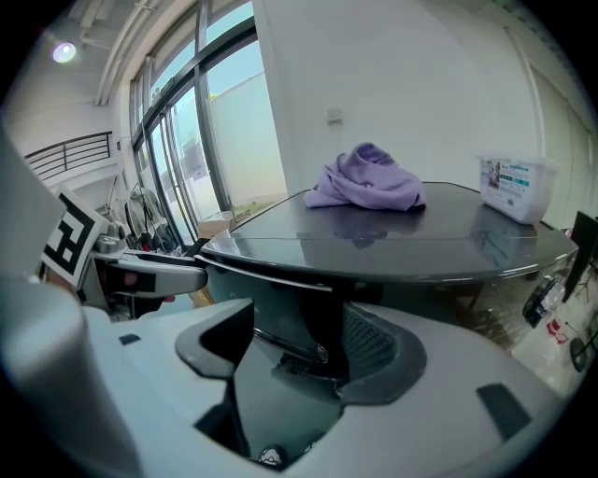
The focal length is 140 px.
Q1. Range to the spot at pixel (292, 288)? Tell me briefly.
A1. Looks like 11.5 cm.

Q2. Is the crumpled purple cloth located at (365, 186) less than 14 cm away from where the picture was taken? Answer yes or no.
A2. No

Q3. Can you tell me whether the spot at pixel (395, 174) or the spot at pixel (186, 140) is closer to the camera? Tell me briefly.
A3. Looks like the spot at pixel (395, 174).

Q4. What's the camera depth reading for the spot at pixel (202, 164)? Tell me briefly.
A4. About 139.2 cm from the camera.

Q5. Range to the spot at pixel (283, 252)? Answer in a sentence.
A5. I'd say 13.9 cm.

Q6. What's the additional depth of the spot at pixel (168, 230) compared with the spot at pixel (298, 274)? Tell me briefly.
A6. 194.5 cm farther.

